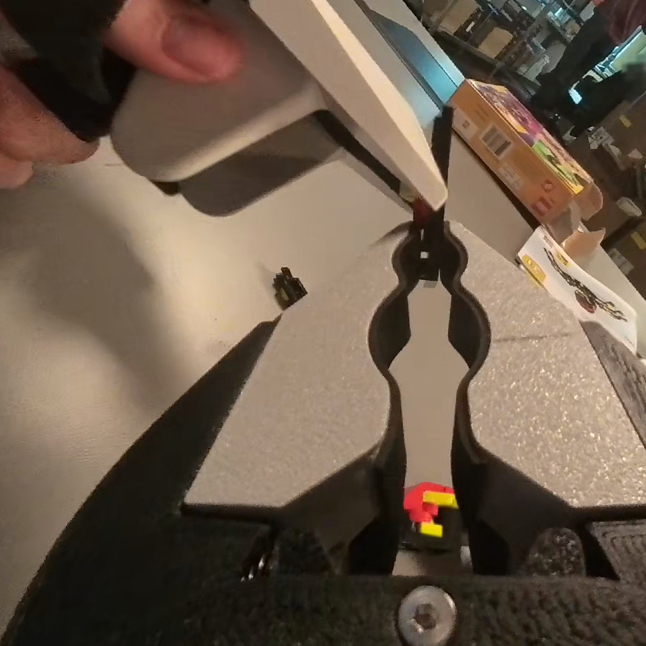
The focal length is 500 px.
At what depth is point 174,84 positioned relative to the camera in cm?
12.3

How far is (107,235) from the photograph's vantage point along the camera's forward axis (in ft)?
0.633

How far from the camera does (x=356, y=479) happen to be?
0.072 metres

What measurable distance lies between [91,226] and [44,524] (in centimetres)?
9.7

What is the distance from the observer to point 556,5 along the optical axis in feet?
12.872

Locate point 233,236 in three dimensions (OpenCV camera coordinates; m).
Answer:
(-0.035, -0.039, 0.225)

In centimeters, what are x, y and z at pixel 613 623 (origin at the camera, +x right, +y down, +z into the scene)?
(2.9, 3.0, 4.8)

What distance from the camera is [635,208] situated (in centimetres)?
245.2

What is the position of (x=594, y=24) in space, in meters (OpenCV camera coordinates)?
(2.331, -2.589, 3.673)

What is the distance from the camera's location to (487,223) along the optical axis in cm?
39.2

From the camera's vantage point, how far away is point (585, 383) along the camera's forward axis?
0.076 metres

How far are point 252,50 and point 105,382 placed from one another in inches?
4.03

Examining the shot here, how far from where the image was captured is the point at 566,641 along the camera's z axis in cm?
4.8

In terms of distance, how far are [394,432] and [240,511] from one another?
0.075ft

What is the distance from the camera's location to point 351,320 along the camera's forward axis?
0.322 ft

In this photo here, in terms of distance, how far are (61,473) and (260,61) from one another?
113mm
